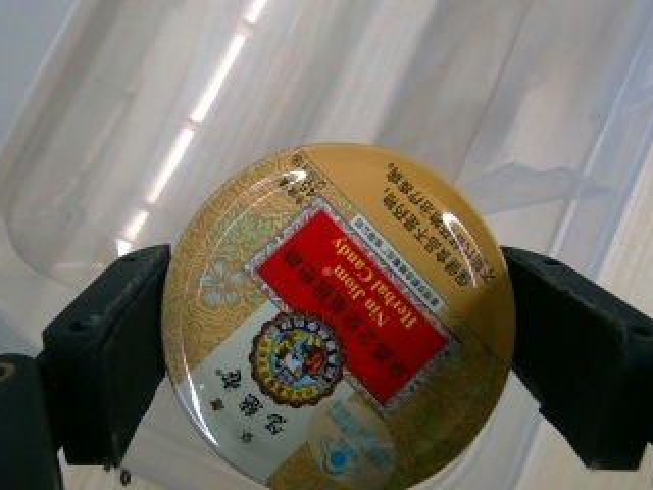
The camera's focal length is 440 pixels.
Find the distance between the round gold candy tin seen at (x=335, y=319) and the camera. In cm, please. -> 8.3 cm.
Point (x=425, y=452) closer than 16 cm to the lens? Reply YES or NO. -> YES.
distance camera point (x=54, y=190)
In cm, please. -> 18.8 cm.
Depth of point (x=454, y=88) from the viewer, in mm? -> 214 mm.
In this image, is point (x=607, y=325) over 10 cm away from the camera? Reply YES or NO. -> NO.
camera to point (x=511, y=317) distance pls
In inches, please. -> 3.4 in.
